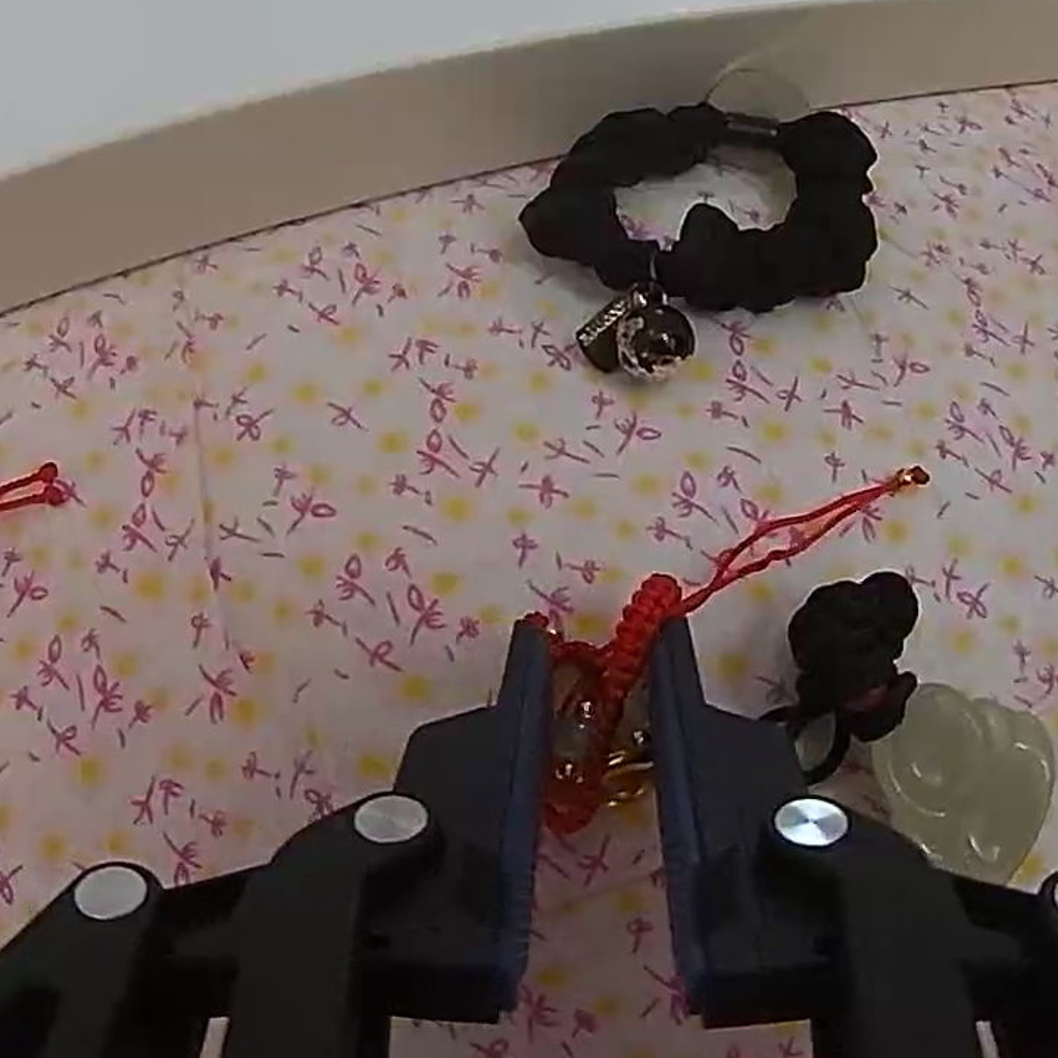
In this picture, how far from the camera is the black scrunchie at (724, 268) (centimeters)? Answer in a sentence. The black scrunchie at (724, 268) appears at a camera distance of 16.1 centimeters.
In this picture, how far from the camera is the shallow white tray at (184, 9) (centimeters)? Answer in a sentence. The shallow white tray at (184, 9) appears at a camera distance of 21.3 centimeters.
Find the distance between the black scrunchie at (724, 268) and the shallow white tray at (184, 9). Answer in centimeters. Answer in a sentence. The Euclidean distance from the black scrunchie at (724, 268) to the shallow white tray at (184, 9) measures 16.9 centimeters.
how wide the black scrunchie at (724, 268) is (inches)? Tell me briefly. The black scrunchie at (724, 268) has a width of 2.6 inches.
